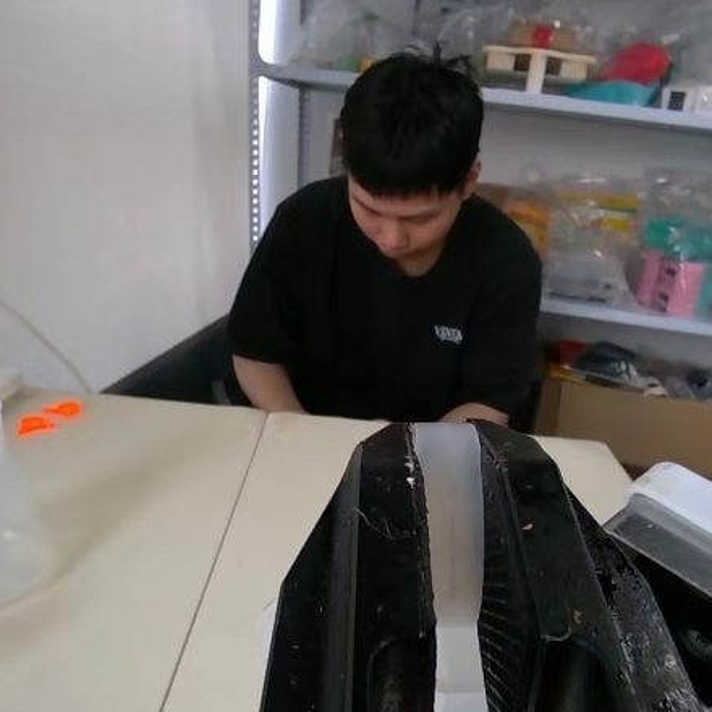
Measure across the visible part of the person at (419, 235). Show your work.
Physical span ≈ 39.4 cm
Edge pixels: (269, 224), (531, 244)
Apparent span = √((531 − 269)² + (244 − 224)²) = 263 px
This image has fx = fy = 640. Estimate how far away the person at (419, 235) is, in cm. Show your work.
Depth = focal length × physical span / apparent span = 640 × 39.4 / 263 = 95.9 cm
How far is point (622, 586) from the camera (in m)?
0.07
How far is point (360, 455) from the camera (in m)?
0.09
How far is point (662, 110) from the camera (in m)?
1.42
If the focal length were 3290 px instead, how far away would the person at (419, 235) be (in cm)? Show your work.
Depth = focal length × physical span / apparent span = 3290 × 39.4 / 263 = 492.9 cm
